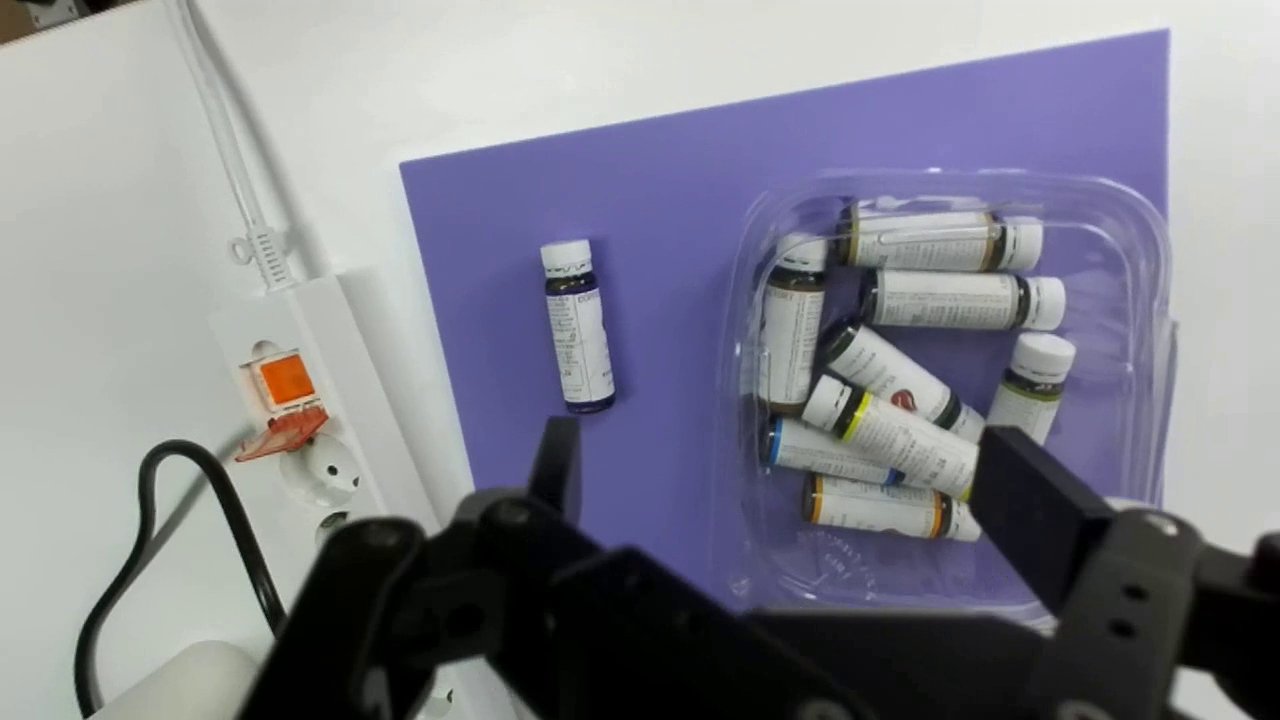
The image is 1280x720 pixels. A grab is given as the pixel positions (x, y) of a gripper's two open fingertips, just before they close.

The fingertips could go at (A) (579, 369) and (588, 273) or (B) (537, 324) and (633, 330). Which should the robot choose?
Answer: B

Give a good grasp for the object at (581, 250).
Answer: [[538, 328], [629, 320]]

